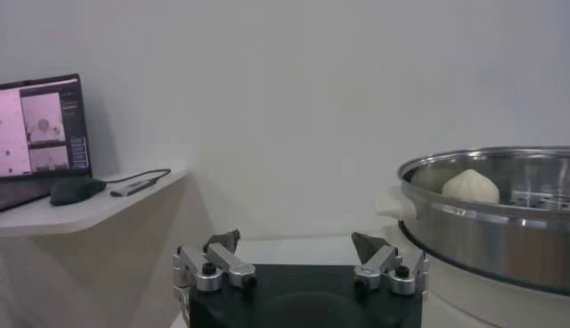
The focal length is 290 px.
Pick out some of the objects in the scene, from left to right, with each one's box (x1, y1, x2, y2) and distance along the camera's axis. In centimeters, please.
1. black laptop: [0, 74, 91, 210], 75.0 cm
2. black computer mouse: [50, 176, 107, 206], 52.6 cm
3. metal steamer pot: [398, 147, 570, 295], 23.9 cm
4. white steamed bun: [442, 169, 500, 203], 42.5 cm

